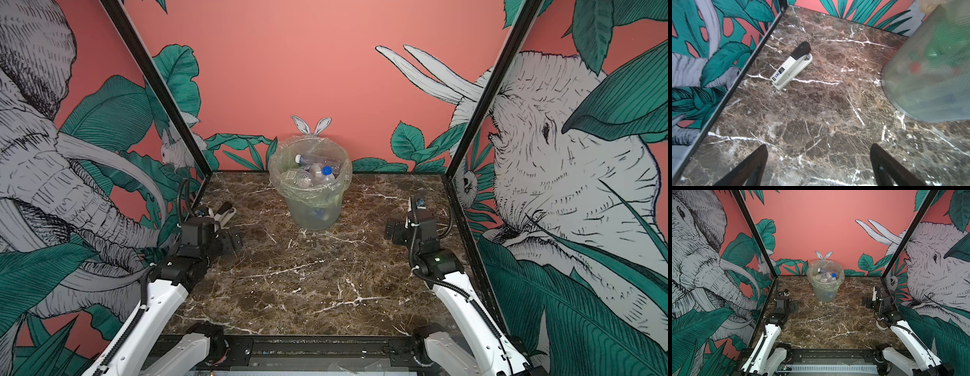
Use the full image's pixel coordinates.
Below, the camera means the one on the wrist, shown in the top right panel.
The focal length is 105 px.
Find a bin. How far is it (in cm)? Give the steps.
Position in the image: (929, 72)
Opposite edges: (925, 20), (925, 122)
Size in the image = 122 - 20 = 102 px
True size ≈ 22.7 cm
Distance = focal length × true size / size in the image = 105 × 22.7 / 102 = 23.4 cm
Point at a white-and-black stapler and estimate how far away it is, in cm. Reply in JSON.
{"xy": [791, 65], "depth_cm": 28.7}
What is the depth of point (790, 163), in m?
0.24
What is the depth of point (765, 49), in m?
0.35
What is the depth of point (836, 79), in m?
0.33
